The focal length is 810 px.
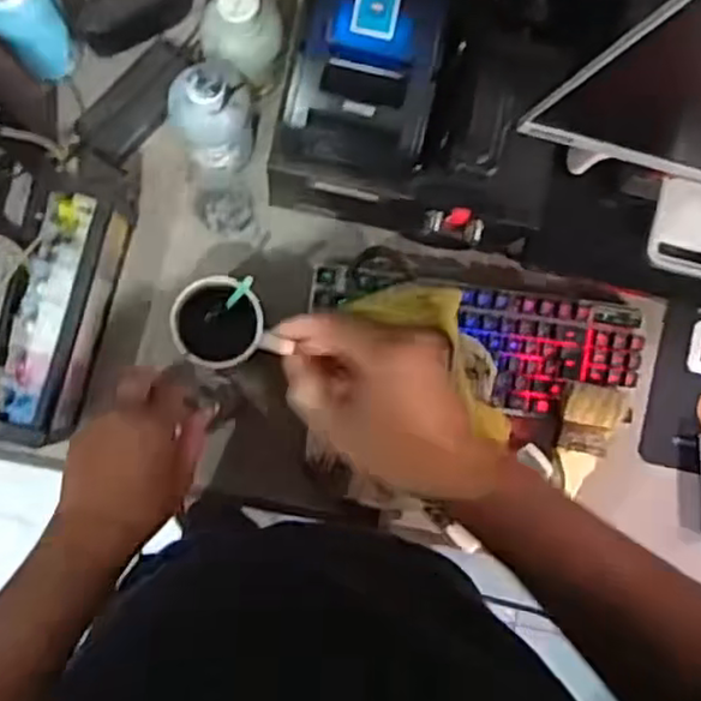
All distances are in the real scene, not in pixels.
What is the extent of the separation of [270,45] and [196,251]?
0.227 metres

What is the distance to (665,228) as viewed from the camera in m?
0.727

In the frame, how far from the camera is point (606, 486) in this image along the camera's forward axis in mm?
824

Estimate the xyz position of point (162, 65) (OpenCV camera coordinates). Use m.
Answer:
(-0.186, -0.283, 0.796)

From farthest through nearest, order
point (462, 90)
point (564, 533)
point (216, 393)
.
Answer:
point (216, 393) → point (462, 90) → point (564, 533)

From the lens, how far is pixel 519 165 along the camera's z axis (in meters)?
0.686

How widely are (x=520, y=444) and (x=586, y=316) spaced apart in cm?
15.0

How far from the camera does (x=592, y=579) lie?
0.465 m

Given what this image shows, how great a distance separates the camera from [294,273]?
0.847 m

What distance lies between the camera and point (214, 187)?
82.4cm

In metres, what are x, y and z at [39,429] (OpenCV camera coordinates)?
(-0.269, 0.068, 0.699)

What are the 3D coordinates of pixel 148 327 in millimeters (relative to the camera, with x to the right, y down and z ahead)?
(-204, -24, 812)

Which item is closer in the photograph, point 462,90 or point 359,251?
point 462,90

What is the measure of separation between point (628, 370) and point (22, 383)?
589 millimetres

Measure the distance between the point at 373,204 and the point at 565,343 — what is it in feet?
0.886

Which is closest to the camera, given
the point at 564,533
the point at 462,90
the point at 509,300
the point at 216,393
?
the point at 564,533

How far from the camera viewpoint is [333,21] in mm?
601

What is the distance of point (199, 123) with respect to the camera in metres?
0.695

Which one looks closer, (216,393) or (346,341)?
(346,341)

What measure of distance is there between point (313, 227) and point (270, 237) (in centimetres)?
4.7

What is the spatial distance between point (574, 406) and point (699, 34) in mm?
380

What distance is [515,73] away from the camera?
688mm
